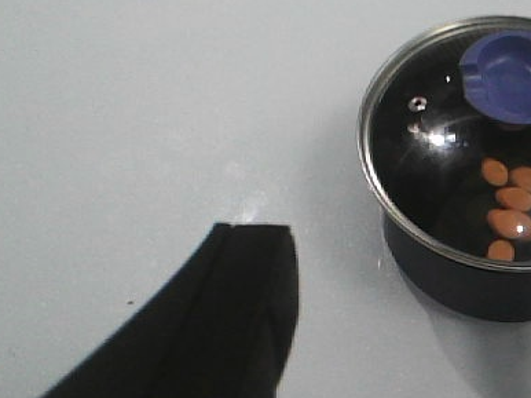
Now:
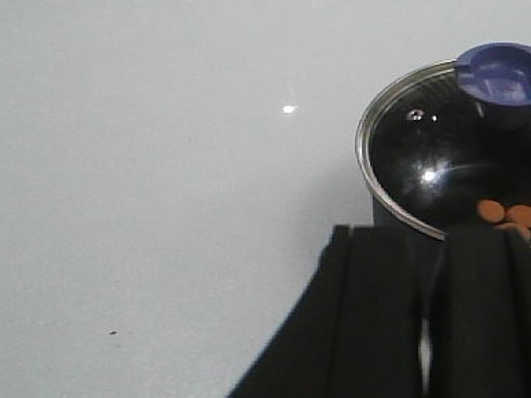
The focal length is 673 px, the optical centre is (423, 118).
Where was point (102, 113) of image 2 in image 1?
[92, 43]
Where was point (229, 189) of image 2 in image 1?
[230, 139]
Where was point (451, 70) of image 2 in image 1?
[457, 33]
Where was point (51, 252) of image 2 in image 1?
[60, 212]
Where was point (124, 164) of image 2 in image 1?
[122, 108]
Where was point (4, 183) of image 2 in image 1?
[3, 130]
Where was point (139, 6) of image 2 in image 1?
out of view
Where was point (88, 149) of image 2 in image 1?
[83, 88]
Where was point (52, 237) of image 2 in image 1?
[59, 194]
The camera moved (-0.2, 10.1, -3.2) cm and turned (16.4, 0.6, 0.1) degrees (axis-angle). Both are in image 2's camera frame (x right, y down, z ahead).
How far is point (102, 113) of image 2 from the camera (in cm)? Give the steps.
Match in image 1: (92, 43)
Lens distortion: small
Without the rotation = (92, 43) rotated by (-16.4, -0.6, -0.1) degrees = (80, 238)
Shift in y = 238 − 113 = 125 px
Pixels from centre = 238 − 118 = 120 px
Depth = (focal length × move down − pixels from centre × move ahead) ÷ shift = (673 × 10.1 − 120 × (-3.2)) ÷ 125 = (6797.3 − (-384)) ÷ 125 = 7181.3 ÷ 125 = 57.5 cm
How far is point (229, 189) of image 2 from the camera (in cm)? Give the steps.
Match in image 1: (230, 139)
Lens distortion: small
Without the rotation = (230, 139) rotated by (-16.4, -0.6, -0.1) degrees = (212, 340)
Shift in y = 340 − 189 = 151 px
Pixels from centre = 340 − 118 = 222 px
Depth = (focal length × move down − pixels from centre × move ahead) ÷ shift = (673 × 10.1 − 222 × (-3.2)) ÷ 151 = (6797.3 − (-710.4)) ÷ 151 = 7507.7 ÷ 151 = 49.7 cm
